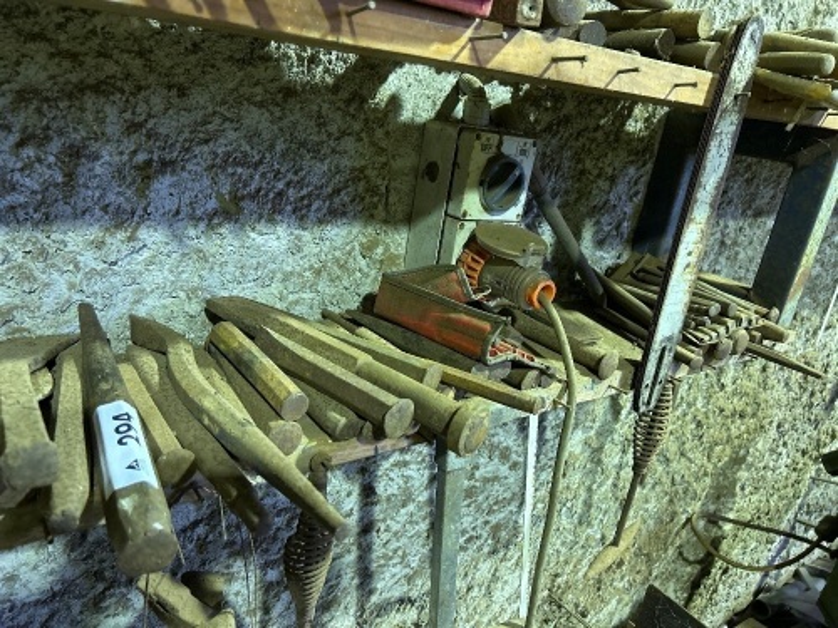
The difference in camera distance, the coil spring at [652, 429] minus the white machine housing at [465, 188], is 169 mm.
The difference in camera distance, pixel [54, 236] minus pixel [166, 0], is 188 mm.
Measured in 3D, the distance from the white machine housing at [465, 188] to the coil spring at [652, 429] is 378 mm.
